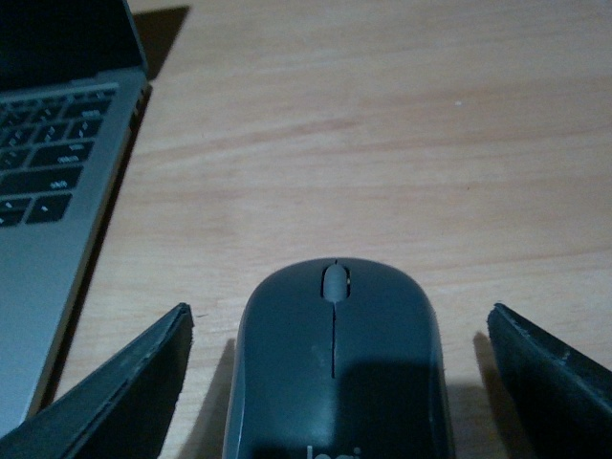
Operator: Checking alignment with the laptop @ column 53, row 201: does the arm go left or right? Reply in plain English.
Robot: I'm going with left.
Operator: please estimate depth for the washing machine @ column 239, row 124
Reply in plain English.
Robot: I'd need a view that shows the washing machine, and this one doesn't.
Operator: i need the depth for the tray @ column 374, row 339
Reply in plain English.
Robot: I can't see the tray here.
